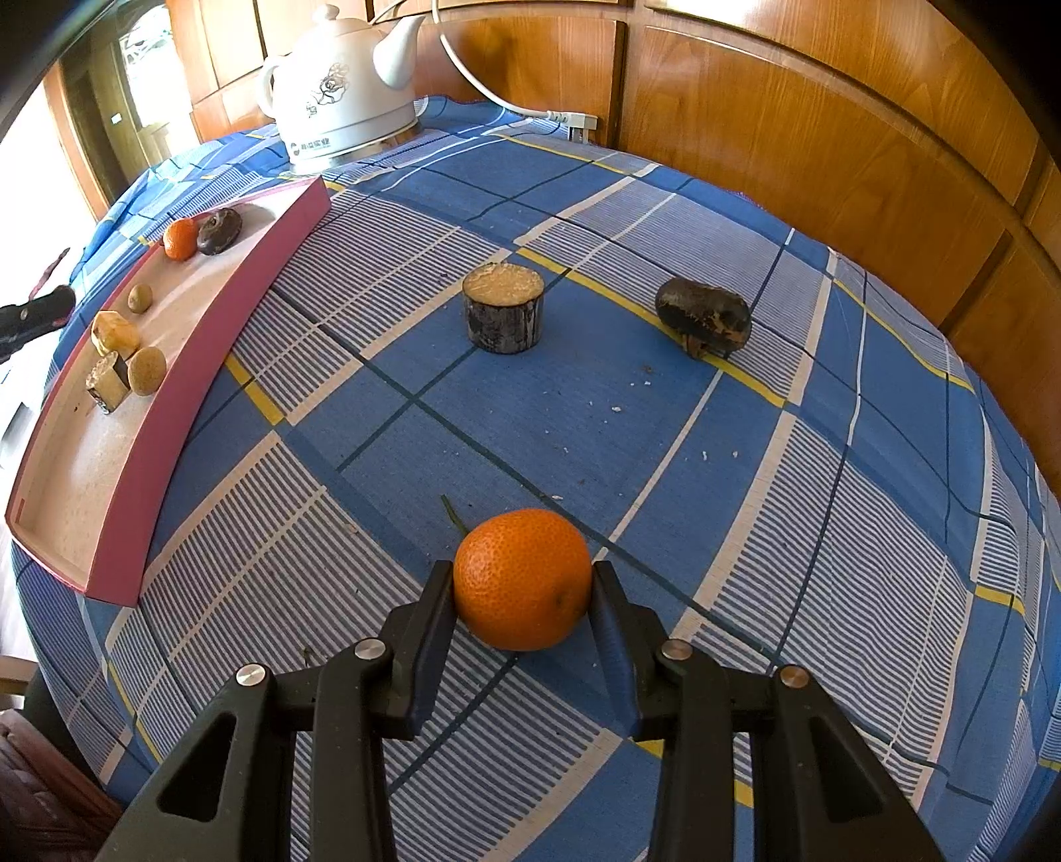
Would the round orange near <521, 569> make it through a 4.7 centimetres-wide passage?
yes
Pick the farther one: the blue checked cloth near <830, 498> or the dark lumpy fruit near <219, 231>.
the dark lumpy fruit
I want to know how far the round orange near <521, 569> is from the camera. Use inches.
3.9 inches
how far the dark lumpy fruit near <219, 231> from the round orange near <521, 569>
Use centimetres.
33.3 centimetres
